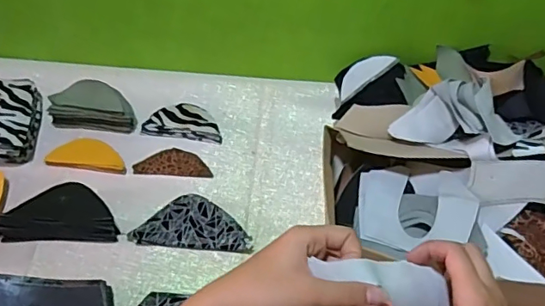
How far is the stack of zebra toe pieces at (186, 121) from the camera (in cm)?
75.3
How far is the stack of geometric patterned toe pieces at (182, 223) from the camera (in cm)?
65.7
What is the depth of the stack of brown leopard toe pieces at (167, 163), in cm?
72.1
